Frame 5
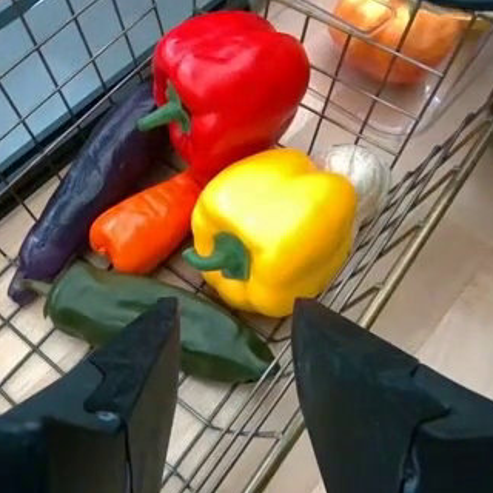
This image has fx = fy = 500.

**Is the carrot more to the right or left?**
left

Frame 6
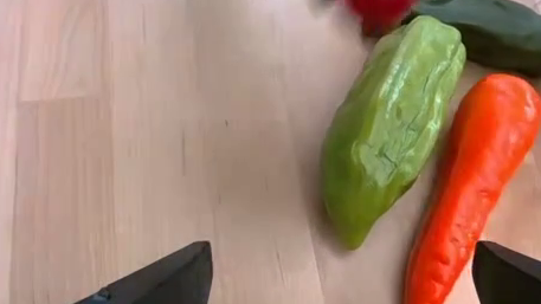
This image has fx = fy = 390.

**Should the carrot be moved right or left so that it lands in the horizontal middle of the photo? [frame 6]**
left

